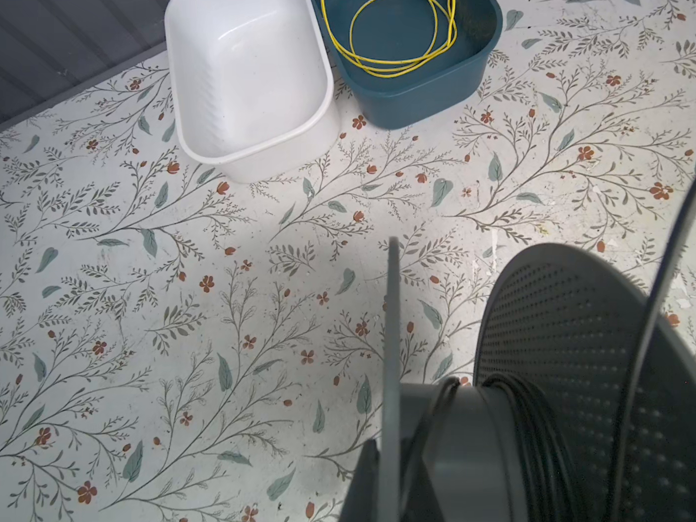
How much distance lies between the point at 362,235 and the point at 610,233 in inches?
9.42

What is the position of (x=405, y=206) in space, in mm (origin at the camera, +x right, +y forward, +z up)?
(62, 346, 53)

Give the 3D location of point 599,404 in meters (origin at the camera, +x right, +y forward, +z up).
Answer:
(0.073, 0.089, -0.039)

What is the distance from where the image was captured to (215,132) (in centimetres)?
41.5

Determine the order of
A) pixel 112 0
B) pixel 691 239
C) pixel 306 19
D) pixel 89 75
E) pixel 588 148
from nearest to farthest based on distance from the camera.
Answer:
pixel 691 239 < pixel 588 148 < pixel 306 19 < pixel 112 0 < pixel 89 75

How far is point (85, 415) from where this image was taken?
1.202 feet

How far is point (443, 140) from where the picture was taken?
35.8 cm

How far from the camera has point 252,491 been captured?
1.002 feet

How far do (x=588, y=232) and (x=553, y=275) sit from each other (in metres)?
0.23

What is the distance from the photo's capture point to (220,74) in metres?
0.45

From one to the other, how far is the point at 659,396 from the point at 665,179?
0.34 m

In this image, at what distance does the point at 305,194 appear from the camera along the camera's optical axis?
37.9 centimetres

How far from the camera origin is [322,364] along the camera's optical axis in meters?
0.32

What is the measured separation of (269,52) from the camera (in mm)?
443

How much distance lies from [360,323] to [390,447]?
25.7 cm

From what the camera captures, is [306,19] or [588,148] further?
[306,19]

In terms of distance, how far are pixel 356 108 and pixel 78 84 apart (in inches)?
17.18

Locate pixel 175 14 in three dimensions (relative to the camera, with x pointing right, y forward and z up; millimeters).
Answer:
(-194, 415, 263)

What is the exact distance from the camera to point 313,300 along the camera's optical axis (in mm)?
342

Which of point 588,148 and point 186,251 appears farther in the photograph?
point 186,251

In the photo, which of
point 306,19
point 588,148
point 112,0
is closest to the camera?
point 588,148

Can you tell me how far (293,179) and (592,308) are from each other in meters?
0.34

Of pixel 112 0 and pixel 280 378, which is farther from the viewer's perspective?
pixel 112 0
